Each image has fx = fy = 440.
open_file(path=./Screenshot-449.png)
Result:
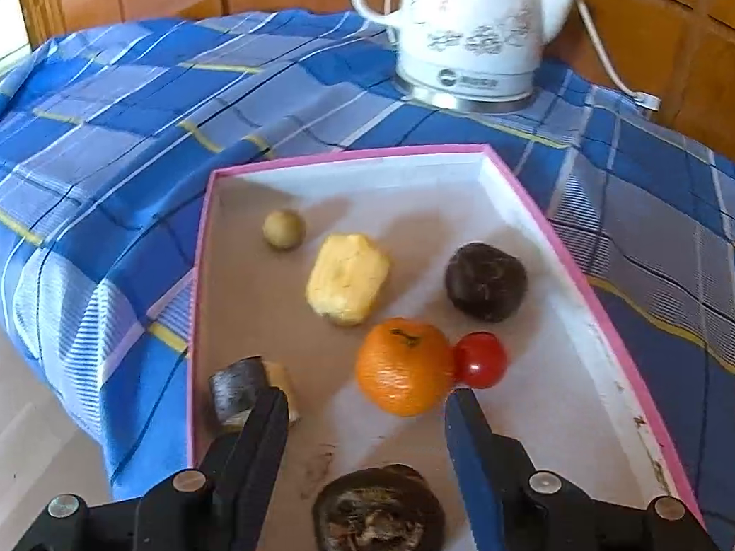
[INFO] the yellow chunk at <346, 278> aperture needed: 3.6 cm.
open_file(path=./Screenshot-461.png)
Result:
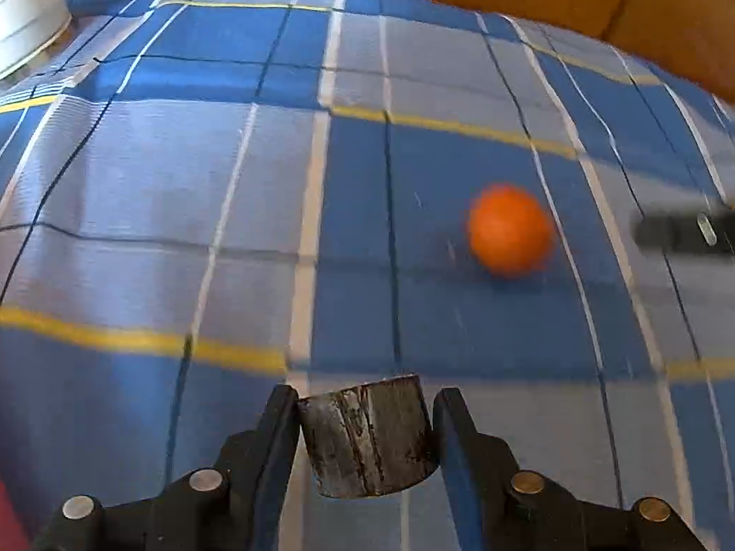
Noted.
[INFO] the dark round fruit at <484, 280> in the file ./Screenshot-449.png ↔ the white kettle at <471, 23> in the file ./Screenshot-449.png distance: 26.1 cm.
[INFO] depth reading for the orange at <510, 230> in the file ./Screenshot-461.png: 17.1 cm.
